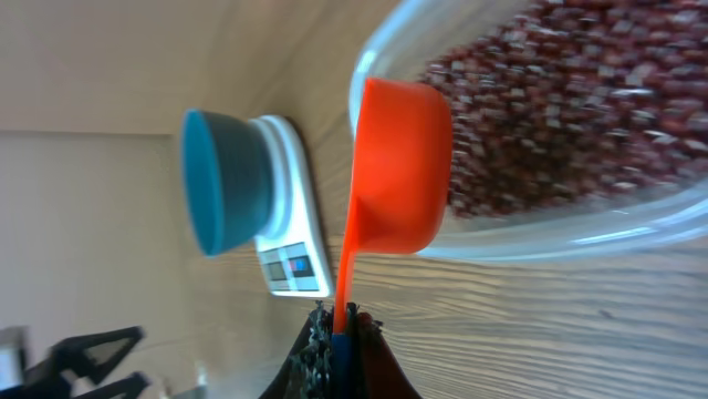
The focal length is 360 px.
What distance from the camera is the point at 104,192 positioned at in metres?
1.01

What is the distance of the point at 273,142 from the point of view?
38.4cm

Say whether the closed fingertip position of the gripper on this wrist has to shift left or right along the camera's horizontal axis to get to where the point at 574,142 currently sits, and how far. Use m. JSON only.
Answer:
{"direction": "right", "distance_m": 0.099}

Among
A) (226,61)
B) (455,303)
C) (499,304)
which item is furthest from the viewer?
(226,61)

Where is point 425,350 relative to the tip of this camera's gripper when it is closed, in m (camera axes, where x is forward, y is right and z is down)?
(0.185, 0.058, 0.085)

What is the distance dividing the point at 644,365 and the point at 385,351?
16.6cm

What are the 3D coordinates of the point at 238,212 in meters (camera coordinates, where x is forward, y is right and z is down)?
(0.356, -0.112, 0.014)

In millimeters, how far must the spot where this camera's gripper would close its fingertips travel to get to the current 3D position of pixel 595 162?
127

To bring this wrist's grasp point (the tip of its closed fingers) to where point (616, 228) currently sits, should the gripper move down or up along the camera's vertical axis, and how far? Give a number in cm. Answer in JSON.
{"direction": "up", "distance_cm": 2.6}

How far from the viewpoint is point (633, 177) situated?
0.453ft

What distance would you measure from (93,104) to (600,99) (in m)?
0.95

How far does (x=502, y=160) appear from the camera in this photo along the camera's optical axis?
17.6 cm

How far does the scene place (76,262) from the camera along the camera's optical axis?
3.178ft

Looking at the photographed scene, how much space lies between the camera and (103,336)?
40.7 cm

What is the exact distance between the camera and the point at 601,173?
0.483ft

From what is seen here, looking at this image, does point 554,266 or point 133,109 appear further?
point 133,109

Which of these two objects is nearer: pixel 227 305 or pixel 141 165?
pixel 227 305

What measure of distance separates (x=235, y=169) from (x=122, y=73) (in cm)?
52.8

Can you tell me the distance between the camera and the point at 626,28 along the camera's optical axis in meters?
0.14

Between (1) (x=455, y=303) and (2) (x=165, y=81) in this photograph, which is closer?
(1) (x=455, y=303)

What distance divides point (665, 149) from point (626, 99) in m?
0.03

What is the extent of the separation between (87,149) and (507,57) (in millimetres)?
1157

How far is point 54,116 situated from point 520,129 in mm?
1020

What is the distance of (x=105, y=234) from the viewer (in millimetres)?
1010

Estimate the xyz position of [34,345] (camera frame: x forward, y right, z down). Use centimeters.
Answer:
(90.7, -80.6, 37.5)

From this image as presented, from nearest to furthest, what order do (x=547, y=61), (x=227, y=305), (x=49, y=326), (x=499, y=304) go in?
(x=547, y=61), (x=499, y=304), (x=227, y=305), (x=49, y=326)

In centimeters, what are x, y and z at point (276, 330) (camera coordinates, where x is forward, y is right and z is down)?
(53.5, -11.2, 19.8)
